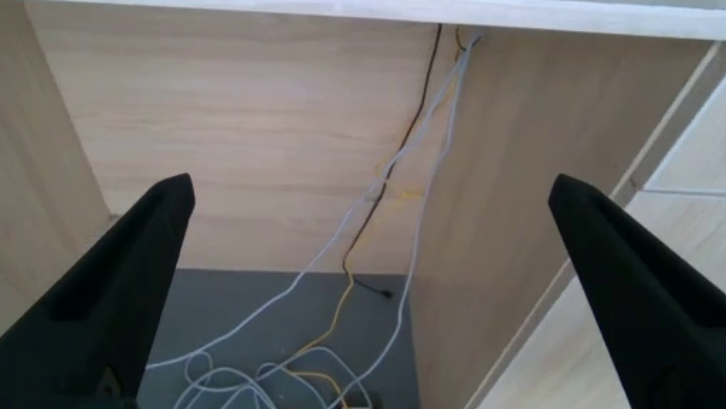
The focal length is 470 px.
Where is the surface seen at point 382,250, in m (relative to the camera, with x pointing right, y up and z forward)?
(0.051, -0.119, 1.197)

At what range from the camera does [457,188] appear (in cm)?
86.8

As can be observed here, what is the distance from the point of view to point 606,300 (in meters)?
0.109

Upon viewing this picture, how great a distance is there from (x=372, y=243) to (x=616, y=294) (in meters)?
1.076

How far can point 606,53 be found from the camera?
1.477ft

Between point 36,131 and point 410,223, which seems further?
point 410,223

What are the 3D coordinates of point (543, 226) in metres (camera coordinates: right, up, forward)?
(0.208, -0.026, 0.551)

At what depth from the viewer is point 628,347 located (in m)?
0.100

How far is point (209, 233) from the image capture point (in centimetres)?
113.3

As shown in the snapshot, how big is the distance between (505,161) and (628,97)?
0.257 metres

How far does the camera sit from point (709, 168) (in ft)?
1.223

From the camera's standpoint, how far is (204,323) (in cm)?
114.3

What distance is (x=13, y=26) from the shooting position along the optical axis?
28.23 inches

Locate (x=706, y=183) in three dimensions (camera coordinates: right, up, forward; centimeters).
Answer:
(27.1, 1.6, 38.5)

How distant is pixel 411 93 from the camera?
0.881 metres

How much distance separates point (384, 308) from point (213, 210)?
0.487 meters

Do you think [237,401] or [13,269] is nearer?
[13,269]

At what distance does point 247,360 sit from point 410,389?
38.3 centimetres

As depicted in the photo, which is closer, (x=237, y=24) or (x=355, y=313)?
(x=237, y=24)

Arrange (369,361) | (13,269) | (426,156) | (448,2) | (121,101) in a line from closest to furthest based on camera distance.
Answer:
(448,2)
(13,269)
(121,101)
(426,156)
(369,361)

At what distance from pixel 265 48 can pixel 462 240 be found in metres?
0.474

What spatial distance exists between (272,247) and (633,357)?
111.6 cm

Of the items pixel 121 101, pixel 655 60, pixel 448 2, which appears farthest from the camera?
pixel 121 101
